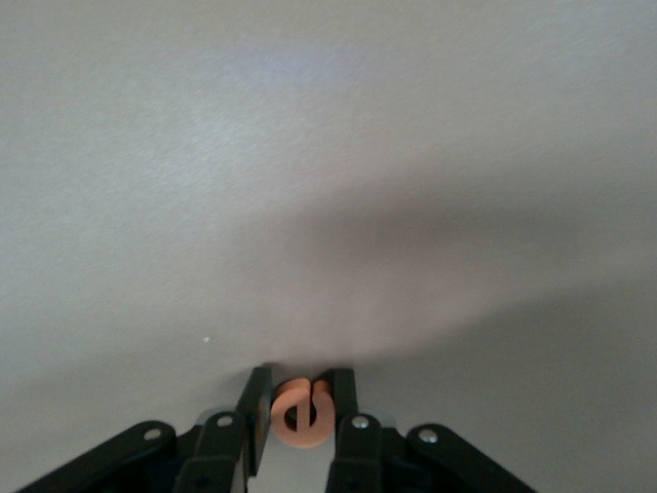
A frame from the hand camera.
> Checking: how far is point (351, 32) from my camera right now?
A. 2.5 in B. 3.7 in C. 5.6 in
C
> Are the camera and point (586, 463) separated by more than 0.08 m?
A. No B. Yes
B
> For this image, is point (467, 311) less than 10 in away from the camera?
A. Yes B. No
A
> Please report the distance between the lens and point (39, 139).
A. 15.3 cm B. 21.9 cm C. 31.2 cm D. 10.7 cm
A
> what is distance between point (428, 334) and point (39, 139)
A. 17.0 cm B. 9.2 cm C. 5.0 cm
A
